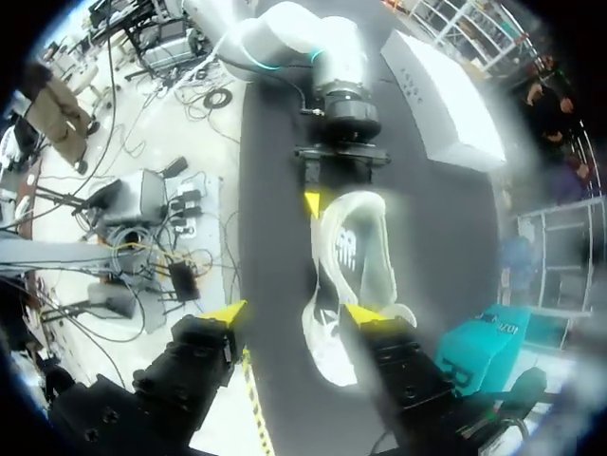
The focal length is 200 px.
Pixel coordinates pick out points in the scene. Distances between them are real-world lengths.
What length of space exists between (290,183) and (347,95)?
0.533 feet

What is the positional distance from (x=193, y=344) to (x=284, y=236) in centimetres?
23.1

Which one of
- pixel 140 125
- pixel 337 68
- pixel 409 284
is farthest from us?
pixel 140 125

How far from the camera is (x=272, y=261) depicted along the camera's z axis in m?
0.29

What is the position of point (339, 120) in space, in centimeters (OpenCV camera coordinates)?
(4.7, -12.5, 20.0)

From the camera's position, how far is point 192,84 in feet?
3.44

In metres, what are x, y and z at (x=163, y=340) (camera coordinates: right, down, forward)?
(-0.818, 0.674, 0.884)

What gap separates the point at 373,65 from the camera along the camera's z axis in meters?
0.36

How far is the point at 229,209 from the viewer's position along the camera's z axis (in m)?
1.02

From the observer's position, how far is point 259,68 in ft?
0.79

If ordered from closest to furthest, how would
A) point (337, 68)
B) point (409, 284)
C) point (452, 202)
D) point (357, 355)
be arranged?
1. point (357, 355)
2. point (337, 68)
3. point (409, 284)
4. point (452, 202)

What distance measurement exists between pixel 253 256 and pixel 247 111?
0.827 feet

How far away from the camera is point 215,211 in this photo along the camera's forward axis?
0.91 meters

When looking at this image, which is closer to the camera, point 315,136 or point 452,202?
point 315,136

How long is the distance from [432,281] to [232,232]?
92.4cm

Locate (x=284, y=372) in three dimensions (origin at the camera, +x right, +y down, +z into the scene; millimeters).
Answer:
(-22, 240, 275)

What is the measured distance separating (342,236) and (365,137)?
136 mm

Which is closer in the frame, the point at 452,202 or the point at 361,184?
the point at 361,184

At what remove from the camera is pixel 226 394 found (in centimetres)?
91.9

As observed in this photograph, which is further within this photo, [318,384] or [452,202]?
[452,202]

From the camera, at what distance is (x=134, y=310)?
1.983 ft

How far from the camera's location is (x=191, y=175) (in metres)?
1.01

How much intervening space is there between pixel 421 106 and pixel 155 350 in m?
1.67
